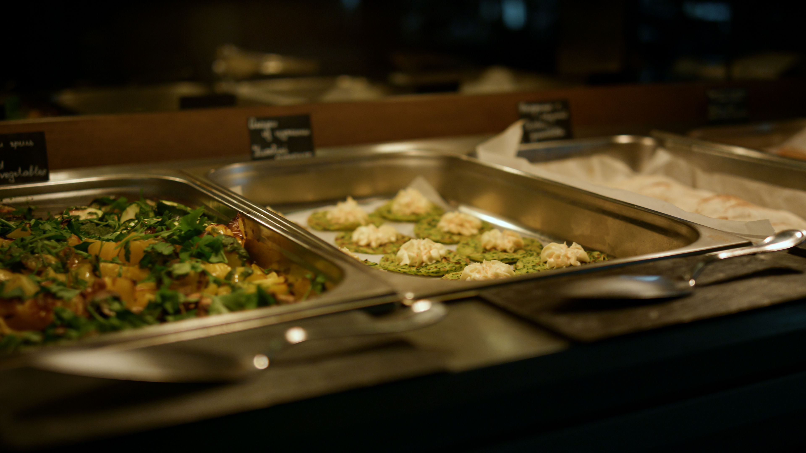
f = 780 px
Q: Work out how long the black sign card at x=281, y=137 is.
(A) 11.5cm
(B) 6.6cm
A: B
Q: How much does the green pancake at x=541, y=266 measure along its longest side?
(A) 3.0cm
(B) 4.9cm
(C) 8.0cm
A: C
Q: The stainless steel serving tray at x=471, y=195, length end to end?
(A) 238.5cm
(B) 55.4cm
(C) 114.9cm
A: B
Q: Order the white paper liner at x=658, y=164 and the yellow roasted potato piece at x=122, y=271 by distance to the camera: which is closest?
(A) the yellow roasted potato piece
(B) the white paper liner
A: A
